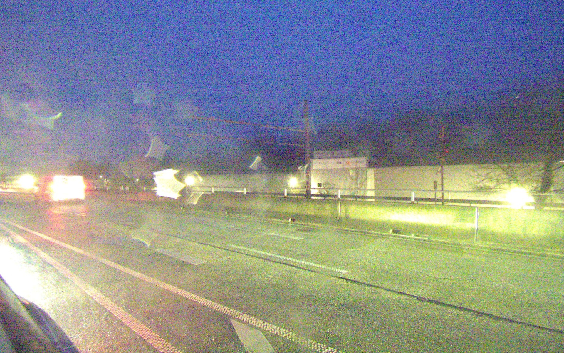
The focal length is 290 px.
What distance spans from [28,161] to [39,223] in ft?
154

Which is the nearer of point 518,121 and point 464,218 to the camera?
point 464,218

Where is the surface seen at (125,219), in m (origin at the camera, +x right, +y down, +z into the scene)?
(-6.02, 1.70, 11.61)

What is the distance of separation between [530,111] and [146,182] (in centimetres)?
6837

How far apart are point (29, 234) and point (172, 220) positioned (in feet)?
13.9

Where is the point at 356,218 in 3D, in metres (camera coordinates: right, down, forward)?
(2.31, 1.22, 8.56)

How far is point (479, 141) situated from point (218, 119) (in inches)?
867

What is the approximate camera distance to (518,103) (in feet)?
74.3

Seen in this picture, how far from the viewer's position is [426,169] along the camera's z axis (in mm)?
41975

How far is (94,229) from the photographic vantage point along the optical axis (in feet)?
30.3

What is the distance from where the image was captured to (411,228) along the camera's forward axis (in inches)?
293

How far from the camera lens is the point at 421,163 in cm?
4199

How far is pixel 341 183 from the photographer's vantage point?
50.4m

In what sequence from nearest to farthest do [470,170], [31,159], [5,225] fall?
[5,225], [470,170], [31,159]

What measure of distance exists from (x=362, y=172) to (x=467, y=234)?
4448cm

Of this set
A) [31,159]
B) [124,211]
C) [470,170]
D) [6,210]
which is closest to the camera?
[124,211]

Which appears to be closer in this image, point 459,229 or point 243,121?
point 459,229

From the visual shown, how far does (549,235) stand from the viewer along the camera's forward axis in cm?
573

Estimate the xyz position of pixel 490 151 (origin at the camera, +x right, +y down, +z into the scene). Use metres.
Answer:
(17.54, -1.92, 24.19)

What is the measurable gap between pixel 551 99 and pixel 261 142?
2268 cm

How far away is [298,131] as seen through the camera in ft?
96.4

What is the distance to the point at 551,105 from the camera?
23.0 m

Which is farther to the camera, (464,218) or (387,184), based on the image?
(387,184)
